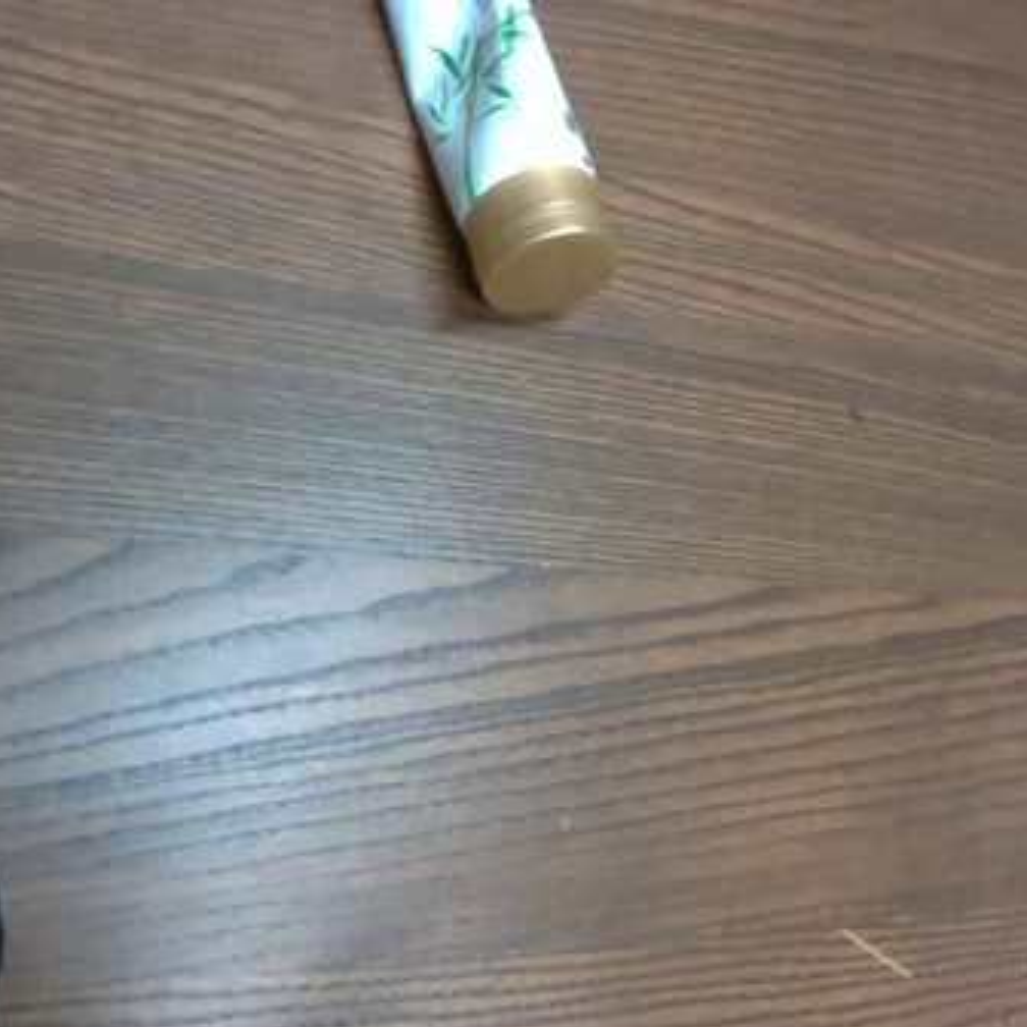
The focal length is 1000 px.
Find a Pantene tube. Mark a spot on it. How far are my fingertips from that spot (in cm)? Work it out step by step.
Where the fingertips would meet: pixel (496, 904), depth: about 9.5 cm
Pantene tube: pixel (490, 105), depth: about 32.7 cm
Forward = object depth - fingertip depth = 32.7 - 9.5 = 23.2 cm
Right of the fingertips: about -0.4 cm
Down from the fingertips: about -18.2 cm
Distance = sqrt(forward^2 + right^2 + down^2) = sqrt(23.2^2 + (-0.4)^2 + (-18.2)^2) = 29.5 cm
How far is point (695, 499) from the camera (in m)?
0.363
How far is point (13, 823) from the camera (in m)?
0.255
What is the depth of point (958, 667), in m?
0.391
